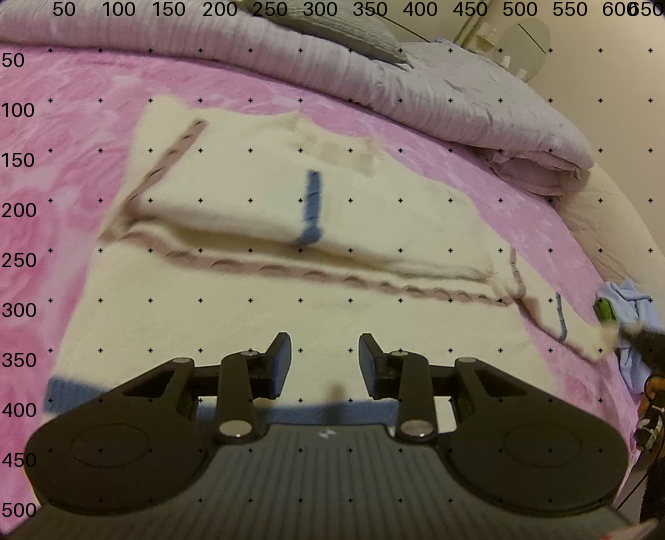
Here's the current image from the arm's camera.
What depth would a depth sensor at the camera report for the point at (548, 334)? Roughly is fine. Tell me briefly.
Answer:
Roughly 0.36 meters from the viewpoint.
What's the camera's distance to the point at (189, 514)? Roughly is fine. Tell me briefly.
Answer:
Close to 0.04 meters.
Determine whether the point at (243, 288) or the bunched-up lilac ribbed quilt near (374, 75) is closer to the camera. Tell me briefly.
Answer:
The closer one is the point at (243, 288).
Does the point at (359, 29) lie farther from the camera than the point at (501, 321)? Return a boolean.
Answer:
True
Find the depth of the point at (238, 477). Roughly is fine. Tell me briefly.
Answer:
It's 0.05 meters away.
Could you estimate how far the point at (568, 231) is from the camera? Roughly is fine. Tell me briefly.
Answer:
Somewhere near 0.82 meters.
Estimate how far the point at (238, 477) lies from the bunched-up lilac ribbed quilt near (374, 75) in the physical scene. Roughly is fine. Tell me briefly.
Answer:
approx 0.66 meters
